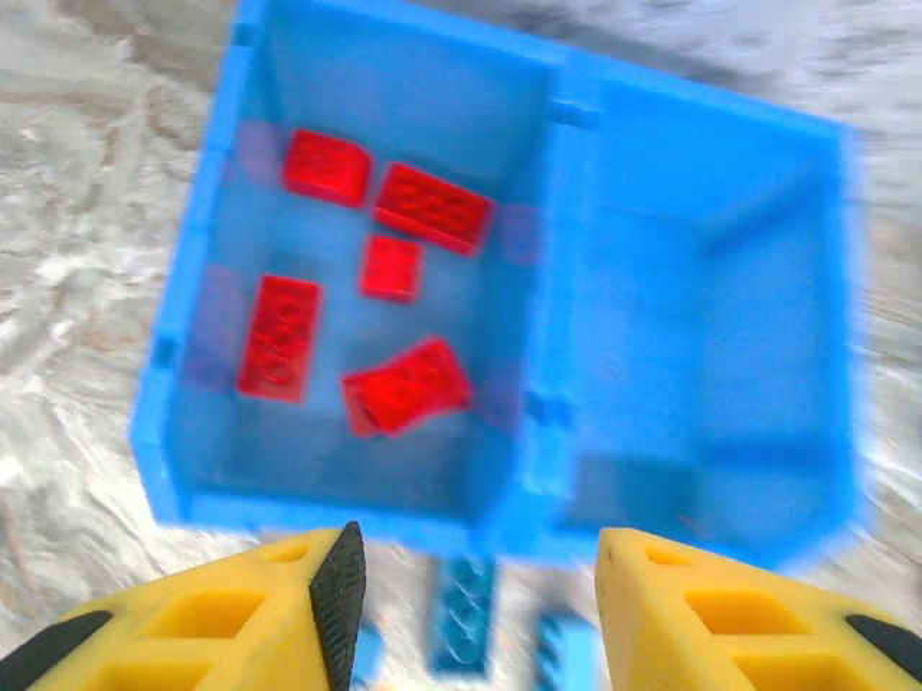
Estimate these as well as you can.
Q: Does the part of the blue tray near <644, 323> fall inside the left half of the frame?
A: no
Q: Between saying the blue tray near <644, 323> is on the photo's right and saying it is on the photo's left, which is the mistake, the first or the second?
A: the second
